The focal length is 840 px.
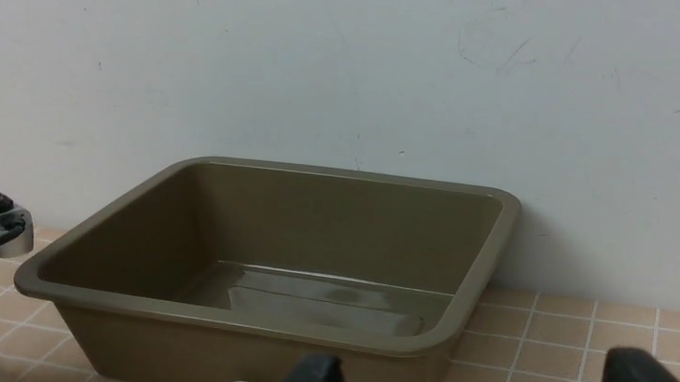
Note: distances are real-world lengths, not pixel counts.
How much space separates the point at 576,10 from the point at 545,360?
0.837 ft

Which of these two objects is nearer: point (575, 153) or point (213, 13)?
point (575, 153)

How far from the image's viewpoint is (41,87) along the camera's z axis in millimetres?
803

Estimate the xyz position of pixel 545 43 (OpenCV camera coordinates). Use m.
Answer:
(0.150, -0.109, 0.607)

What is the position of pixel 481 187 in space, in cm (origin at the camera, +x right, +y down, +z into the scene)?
(11.3, -0.3, 67.0)

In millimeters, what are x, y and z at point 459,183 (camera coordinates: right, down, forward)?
(97, -6, 681)

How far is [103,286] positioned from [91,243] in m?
0.032

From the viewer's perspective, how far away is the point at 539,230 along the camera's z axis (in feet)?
2.216

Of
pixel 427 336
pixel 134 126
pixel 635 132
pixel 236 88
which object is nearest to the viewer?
pixel 427 336

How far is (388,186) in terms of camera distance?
26.86 inches

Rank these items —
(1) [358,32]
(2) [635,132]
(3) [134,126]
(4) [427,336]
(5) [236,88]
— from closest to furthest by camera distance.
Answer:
1. (4) [427,336]
2. (2) [635,132]
3. (1) [358,32]
4. (5) [236,88]
5. (3) [134,126]

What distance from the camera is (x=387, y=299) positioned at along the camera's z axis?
69.4cm

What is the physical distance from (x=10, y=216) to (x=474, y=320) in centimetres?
33.8

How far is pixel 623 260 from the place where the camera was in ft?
2.158

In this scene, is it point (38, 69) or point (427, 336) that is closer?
point (427, 336)

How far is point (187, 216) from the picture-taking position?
0.741 m

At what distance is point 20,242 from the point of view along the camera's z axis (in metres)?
0.564

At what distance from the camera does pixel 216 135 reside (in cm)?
75.5

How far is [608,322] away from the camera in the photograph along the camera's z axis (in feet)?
2.120

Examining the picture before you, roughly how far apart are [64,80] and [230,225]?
199 mm

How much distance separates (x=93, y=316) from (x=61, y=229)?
31.7 centimetres

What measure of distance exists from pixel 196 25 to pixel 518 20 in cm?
26.8

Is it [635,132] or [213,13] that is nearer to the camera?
[635,132]
